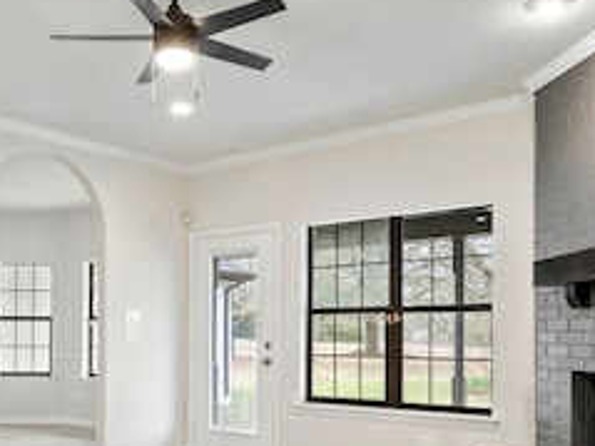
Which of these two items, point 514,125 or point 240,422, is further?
point 240,422

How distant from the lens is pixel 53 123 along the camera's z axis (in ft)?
19.0

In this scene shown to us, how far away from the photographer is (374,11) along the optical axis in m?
4.13

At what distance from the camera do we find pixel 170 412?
6.85m

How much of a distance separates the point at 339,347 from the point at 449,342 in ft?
3.15

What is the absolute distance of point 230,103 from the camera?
548 cm

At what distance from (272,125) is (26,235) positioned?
5372 mm

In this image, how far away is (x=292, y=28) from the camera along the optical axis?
14.0 ft

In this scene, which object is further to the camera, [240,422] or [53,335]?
[53,335]

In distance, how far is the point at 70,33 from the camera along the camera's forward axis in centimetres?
416

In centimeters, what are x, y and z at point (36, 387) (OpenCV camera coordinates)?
(-367, 229, 975)

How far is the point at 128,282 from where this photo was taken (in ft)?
21.7

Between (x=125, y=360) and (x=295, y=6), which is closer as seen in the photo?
(x=295, y=6)

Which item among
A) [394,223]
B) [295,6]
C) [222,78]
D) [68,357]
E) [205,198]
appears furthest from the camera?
[68,357]

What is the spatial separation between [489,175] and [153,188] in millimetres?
3051

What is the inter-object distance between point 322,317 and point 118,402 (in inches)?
77.3

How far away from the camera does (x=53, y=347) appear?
986cm

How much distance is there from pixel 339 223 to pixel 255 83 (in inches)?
68.0

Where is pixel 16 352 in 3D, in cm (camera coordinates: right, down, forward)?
(-397, 180, 981)

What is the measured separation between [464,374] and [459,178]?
145cm

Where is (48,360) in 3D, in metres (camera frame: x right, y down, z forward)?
(-3.50, 1.91, 9.84)

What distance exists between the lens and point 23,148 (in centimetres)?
579

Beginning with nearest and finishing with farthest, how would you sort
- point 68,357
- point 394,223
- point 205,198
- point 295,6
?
1. point 295,6
2. point 394,223
3. point 205,198
4. point 68,357
